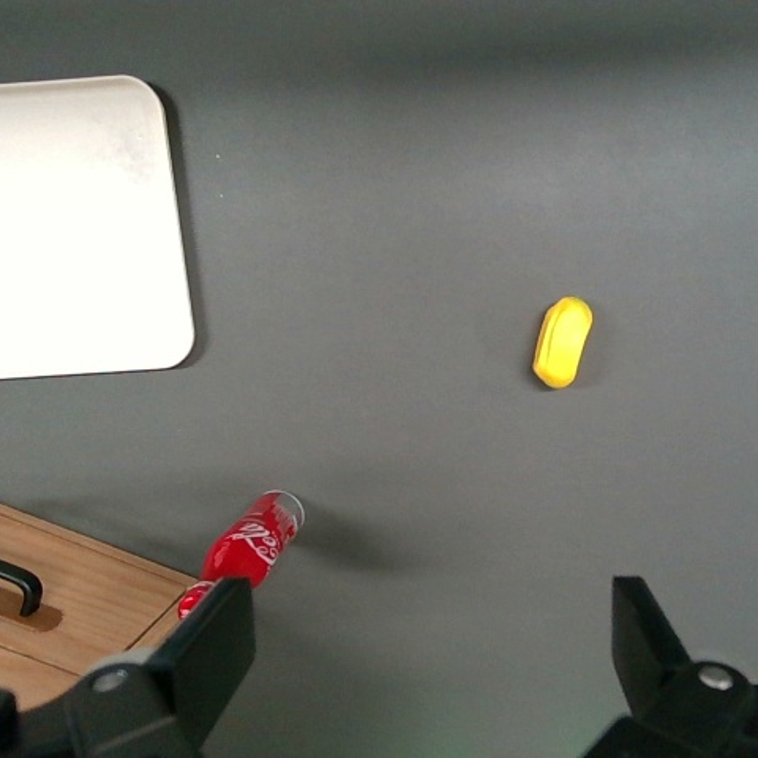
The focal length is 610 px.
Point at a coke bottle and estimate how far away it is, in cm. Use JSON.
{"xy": [256, 536], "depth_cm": 52.4}
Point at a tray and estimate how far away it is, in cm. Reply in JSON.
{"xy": [63, 220], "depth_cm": 57.0}
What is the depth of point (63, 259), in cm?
57.7
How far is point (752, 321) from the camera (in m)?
0.58
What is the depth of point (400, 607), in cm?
64.1
